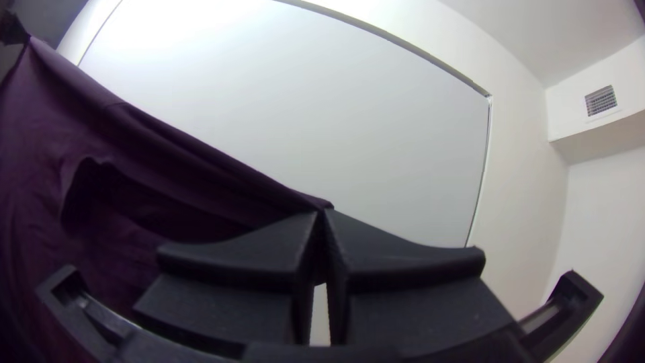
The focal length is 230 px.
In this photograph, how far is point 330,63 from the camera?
0.57m

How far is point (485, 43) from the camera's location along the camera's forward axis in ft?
2.27

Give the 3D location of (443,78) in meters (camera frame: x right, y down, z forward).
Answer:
(0.377, -0.238, 0.628)

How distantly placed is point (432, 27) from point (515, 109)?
1.578ft

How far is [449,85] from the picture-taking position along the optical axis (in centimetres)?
62.9

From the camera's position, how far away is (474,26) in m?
0.69

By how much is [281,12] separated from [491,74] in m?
0.78

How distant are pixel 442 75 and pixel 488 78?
252mm

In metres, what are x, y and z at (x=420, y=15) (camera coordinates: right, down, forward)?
(0.338, -0.481, 0.646)

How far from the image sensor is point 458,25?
67.6 centimetres

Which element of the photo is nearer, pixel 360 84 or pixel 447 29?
pixel 360 84

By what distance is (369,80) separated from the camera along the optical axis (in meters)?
0.58

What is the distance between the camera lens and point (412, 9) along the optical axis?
64.4 cm

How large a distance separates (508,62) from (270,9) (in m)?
0.98

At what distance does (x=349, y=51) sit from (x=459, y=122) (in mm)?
395

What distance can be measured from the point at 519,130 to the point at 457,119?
0.38m

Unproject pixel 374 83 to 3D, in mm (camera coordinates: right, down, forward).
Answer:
(137, -188, 586)

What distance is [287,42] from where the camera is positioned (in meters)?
0.56

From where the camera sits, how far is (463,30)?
67.7 centimetres
